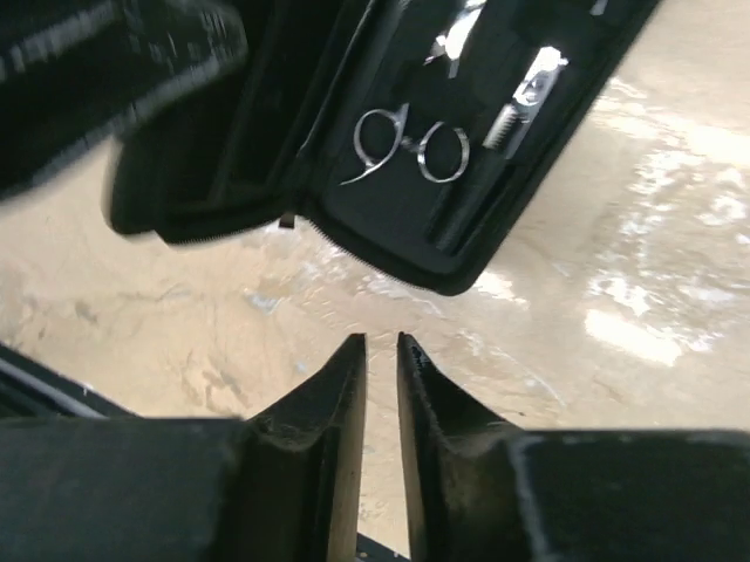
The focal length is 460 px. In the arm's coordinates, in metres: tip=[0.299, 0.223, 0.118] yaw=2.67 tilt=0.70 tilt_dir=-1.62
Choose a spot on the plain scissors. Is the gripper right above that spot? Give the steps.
Plain scissors: at (373, 164)
Spot straight below the gripper: (447, 276)
Error right in the picture: about -0.036 m
Error up in the picture: about 0.057 m
Picture right, in the arm's axes = (cos(yaw), sin(yaw)) = (cos(2.67), sin(2.67)) = (-0.891, 0.454)
Picture up, in the arm's axes = (-sin(yaw), cos(yaw)) = (-0.454, -0.891)
Move = error right * picture right + error up * picture up = -0.036 * (-0.891, 0.454) + 0.057 * (-0.454, -0.891) = (0.006, -0.067) m
Target = tip + move = (0.299, 0.223) + (0.006, -0.067) = (0.305, 0.156) m
Length of the move = sqrt(0.006^2 + (-0.067)^2) = 0.067 m
Lined up (within 0.02 m)? 0.067 >= 0.02, so no
